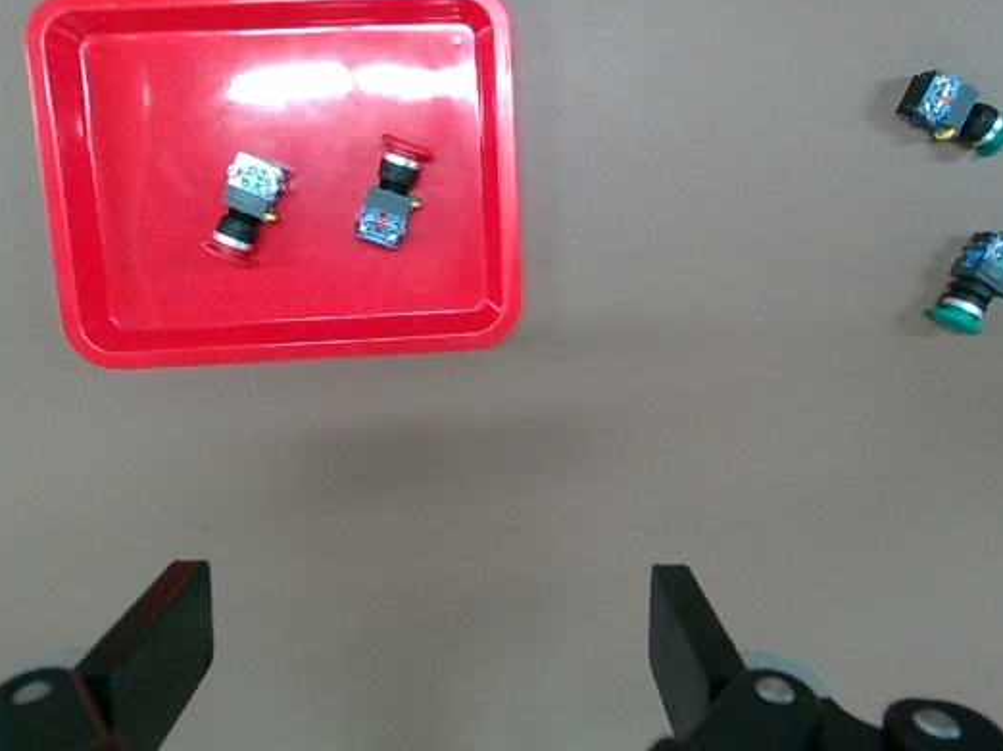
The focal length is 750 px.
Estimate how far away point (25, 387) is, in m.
0.56
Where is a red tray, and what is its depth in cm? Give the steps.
Pixel: (156, 83)
Opposite edges: (45, 181), (513, 160)
Span in the image = √((513 − 45)² + (181 − 160)²) = 468 px
True span ≈ 32.7 cm
Distance from the camera = focal length × true span / span in the image = 750 × 32.7 / 468 = 52.4 cm
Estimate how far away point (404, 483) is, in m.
0.60
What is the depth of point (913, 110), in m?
0.56
